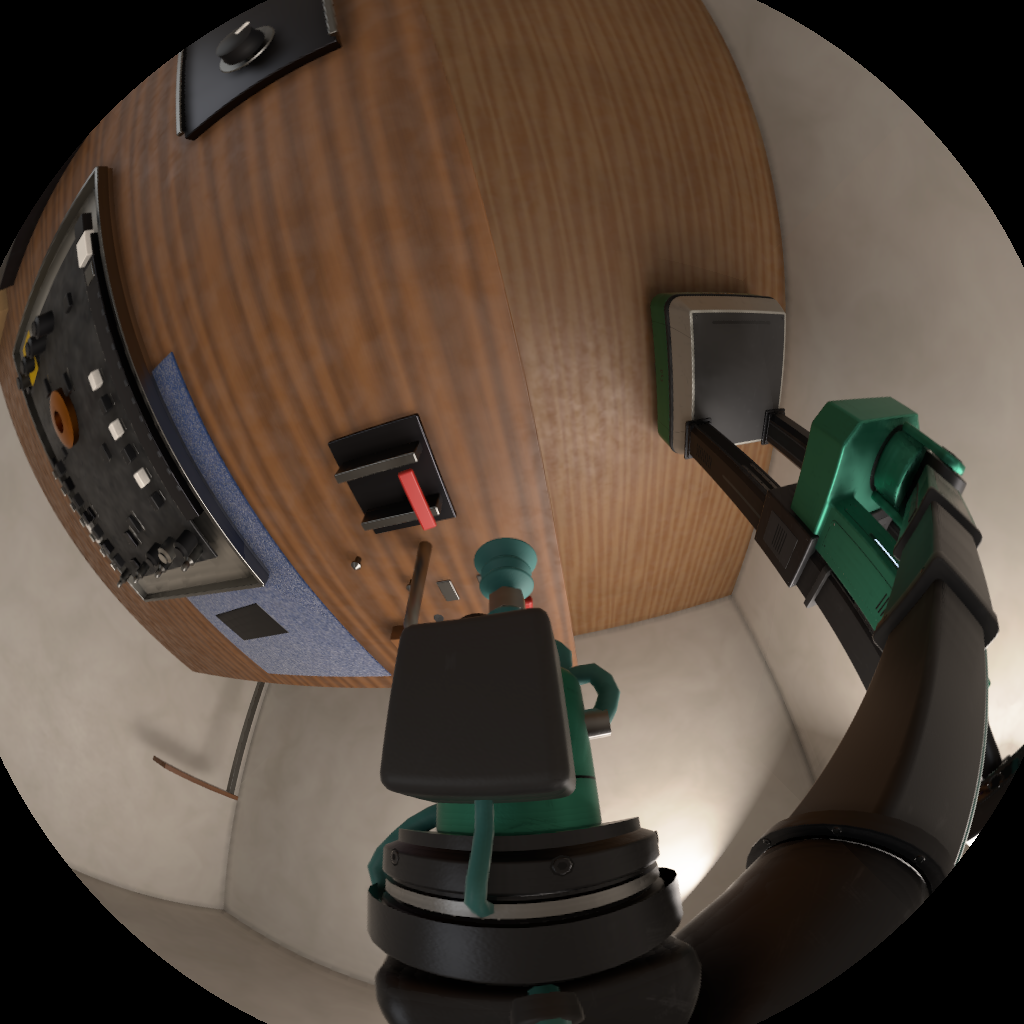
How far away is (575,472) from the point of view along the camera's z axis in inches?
53.97

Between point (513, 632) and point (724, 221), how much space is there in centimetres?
147.8

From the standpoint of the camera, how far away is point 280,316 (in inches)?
13.04

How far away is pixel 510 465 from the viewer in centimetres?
49.4

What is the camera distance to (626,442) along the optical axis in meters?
1.295

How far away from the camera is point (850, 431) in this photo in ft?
1.164

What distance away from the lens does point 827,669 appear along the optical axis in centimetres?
97.8

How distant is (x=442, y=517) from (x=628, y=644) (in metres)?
1.839

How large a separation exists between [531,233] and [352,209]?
0.802 meters

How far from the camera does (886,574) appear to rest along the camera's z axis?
297 mm

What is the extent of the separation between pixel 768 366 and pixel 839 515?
71.7 cm

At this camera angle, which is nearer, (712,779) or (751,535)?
(712,779)

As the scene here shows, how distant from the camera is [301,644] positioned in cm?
77.9

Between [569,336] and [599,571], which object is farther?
[599,571]

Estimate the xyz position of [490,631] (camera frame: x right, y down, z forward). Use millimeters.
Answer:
(-4, 23, 62)

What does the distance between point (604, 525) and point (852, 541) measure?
1.180 metres

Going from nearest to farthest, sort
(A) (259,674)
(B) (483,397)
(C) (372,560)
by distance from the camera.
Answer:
1. (B) (483,397)
2. (C) (372,560)
3. (A) (259,674)

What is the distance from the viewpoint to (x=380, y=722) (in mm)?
1820

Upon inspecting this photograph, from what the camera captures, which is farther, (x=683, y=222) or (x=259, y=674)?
(x=259, y=674)

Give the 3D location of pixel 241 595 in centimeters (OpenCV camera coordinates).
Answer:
(-68.0, 21.0, 65.4)

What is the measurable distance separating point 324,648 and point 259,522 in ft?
1.442

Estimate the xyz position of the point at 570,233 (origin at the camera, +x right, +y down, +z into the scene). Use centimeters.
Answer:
(18.6, -88.6, 82.5)

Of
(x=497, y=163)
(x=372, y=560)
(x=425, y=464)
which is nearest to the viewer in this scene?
(x=425, y=464)
